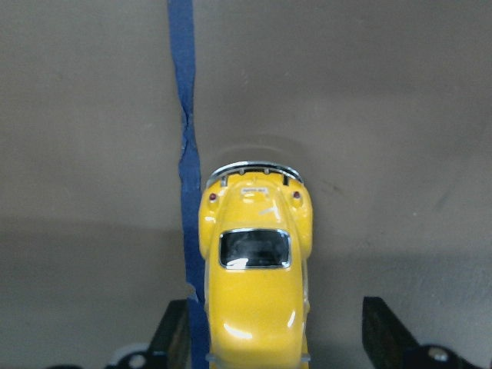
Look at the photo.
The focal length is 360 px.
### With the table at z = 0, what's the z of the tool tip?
19 mm

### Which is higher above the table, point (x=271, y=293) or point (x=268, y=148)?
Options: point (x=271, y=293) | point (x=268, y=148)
point (x=271, y=293)

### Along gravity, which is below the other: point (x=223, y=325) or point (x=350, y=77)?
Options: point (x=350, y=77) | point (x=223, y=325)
point (x=350, y=77)

